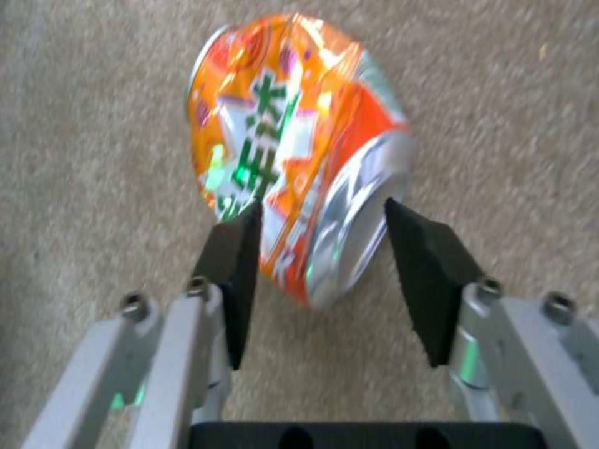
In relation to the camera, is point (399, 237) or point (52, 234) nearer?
point (399, 237)

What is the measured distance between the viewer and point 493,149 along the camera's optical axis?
136 millimetres

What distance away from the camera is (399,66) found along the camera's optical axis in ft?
0.499

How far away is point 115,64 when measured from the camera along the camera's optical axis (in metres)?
0.251

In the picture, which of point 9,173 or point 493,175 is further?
point 9,173

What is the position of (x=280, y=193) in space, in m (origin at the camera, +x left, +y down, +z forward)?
(0.008, -0.009, 0.126)

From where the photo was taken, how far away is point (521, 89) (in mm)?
132

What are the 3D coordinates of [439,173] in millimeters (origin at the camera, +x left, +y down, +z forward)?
(-67, -18, 145)

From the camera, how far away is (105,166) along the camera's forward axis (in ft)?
0.827

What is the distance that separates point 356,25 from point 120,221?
209 mm

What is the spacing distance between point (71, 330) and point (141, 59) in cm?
18.9

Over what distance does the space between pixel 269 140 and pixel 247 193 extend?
0.020 meters

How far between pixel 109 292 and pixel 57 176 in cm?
11.0

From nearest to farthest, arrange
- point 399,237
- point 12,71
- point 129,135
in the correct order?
point 399,237
point 129,135
point 12,71

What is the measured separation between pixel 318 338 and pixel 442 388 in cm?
6.4

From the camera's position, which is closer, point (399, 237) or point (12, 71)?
point (399, 237)

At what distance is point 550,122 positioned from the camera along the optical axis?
12.7cm

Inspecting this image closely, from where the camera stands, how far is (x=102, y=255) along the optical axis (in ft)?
0.821

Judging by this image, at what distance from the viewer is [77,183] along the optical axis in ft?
0.880

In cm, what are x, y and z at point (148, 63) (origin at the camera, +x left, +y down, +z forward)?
(11.8, -9.3, 23.3)

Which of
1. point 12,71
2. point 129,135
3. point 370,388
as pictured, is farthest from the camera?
point 12,71

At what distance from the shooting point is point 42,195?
0.954 ft

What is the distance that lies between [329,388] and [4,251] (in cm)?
36.4
